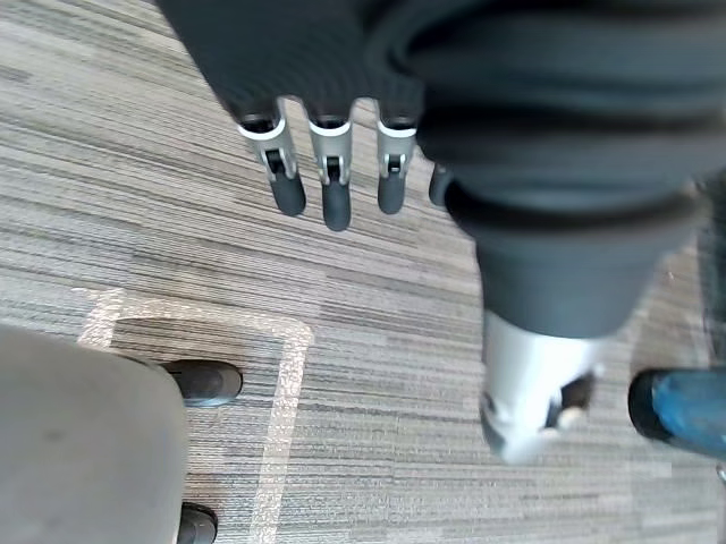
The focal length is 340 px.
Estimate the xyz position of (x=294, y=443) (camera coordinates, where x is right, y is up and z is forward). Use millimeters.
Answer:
(-125, -258, 545)

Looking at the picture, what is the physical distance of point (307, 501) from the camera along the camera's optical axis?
540 mm

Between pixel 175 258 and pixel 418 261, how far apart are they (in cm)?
41.6

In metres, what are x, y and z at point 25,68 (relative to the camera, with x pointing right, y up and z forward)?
(-0.512, 0.314, 0.490)

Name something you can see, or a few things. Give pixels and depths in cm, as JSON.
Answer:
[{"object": "grey striped carpet floor", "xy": [135, 204], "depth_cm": 51.6}]

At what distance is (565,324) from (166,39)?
74.2 cm

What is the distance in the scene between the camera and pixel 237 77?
0.237 ft

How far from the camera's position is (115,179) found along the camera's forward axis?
0.511m

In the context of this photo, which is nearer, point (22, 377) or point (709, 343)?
point (22, 377)

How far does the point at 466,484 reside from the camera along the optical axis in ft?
2.077

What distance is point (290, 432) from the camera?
54.6 cm

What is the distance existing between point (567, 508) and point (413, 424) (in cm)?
39.9

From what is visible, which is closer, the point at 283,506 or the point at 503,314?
the point at 503,314

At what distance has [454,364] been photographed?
661 mm

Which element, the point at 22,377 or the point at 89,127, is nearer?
the point at 22,377

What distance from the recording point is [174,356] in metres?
0.506

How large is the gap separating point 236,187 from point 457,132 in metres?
0.570

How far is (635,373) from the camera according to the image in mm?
829
